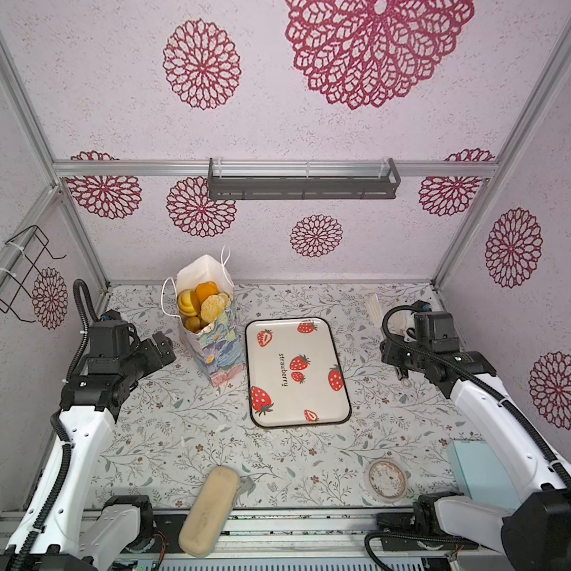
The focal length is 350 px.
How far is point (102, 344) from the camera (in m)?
0.568
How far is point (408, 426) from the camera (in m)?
0.914
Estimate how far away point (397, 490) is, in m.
0.819
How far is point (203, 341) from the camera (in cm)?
79.7
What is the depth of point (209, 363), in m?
0.878
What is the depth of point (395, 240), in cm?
116.6
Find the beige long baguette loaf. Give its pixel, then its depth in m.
(218, 489), 0.792 m
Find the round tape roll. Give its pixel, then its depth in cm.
(386, 480), 83.2 cm
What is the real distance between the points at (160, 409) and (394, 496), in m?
0.609
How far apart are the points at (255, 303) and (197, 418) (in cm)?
43.5
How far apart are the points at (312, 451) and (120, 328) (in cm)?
55.9
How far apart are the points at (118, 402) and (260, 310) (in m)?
0.687
